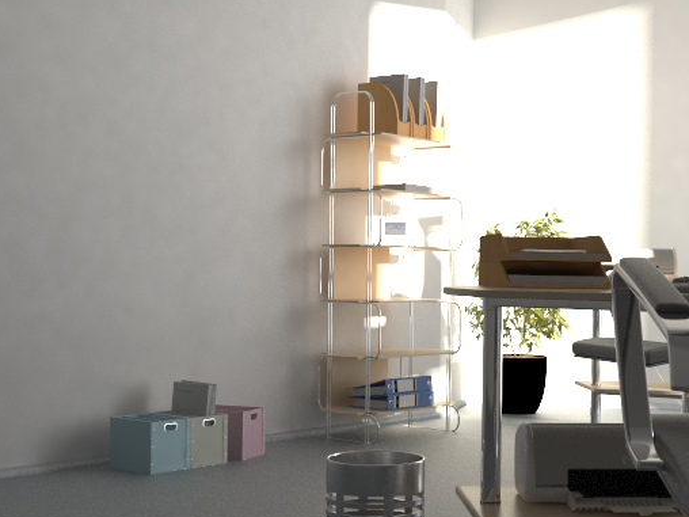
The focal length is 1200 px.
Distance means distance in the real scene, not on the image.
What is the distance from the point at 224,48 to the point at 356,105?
84cm

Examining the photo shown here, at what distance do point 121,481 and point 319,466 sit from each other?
767mm

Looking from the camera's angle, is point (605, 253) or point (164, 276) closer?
point (605, 253)

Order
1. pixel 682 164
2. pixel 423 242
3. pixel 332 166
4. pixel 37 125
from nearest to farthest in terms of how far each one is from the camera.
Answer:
pixel 37 125, pixel 332 166, pixel 423 242, pixel 682 164

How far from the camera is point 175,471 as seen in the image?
4592 mm

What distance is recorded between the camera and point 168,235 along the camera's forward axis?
502 cm

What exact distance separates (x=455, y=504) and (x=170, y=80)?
2.16m

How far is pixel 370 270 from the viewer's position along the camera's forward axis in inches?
211

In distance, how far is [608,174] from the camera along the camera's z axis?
6862 mm

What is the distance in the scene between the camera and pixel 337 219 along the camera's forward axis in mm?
5743

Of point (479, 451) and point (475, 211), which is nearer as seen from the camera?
point (479, 451)

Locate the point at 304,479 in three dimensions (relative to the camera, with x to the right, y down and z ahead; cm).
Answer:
(-14, 81, 441)

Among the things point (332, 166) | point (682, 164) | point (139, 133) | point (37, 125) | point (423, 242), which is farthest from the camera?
point (682, 164)

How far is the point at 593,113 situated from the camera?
689cm

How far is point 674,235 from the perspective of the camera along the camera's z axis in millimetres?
6747

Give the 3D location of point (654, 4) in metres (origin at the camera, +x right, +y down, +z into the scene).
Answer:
(1.78, -1.46, 6.80)

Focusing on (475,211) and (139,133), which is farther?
(475,211)

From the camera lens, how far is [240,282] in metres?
5.30

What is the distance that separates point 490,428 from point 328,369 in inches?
128

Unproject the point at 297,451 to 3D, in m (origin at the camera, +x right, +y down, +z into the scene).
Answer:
(-0.19, 0.81, 5.10)

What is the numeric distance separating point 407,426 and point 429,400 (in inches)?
13.4

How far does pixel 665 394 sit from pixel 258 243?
1884mm

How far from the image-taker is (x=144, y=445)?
455 centimetres
